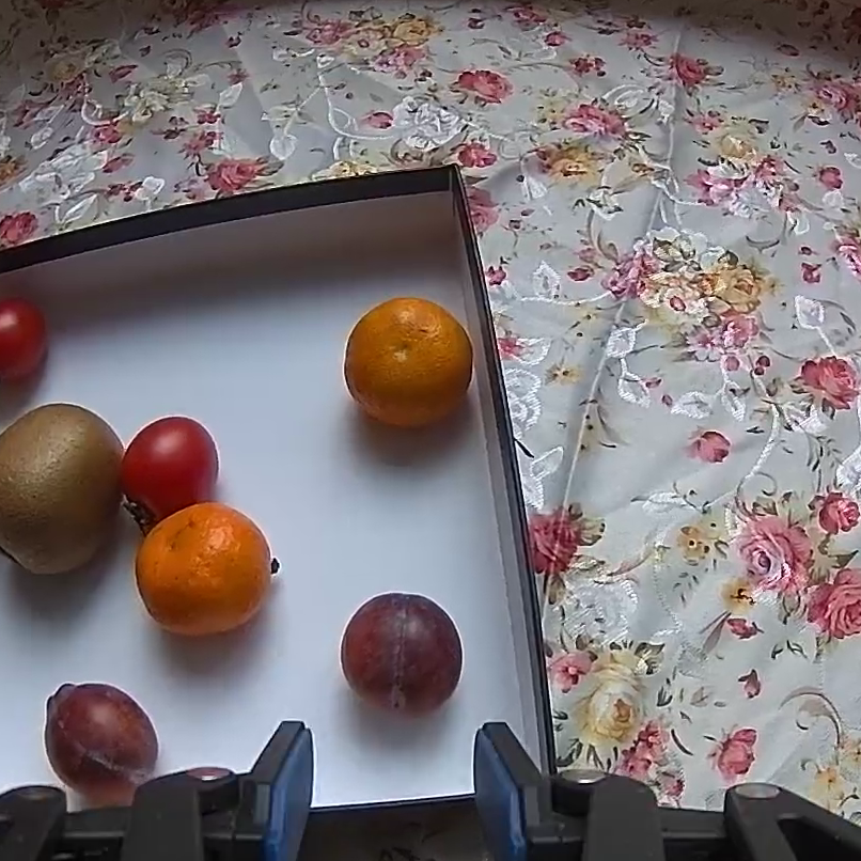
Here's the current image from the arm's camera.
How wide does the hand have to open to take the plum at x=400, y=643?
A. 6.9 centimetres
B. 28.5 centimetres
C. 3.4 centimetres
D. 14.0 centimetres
C. 3.4 centimetres

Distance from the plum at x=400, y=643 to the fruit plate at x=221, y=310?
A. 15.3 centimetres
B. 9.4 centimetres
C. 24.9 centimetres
A. 15.3 centimetres

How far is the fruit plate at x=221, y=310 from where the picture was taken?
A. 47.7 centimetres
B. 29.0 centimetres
B. 29.0 centimetres

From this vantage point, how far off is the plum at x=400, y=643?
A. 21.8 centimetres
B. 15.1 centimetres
A. 21.8 centimetres

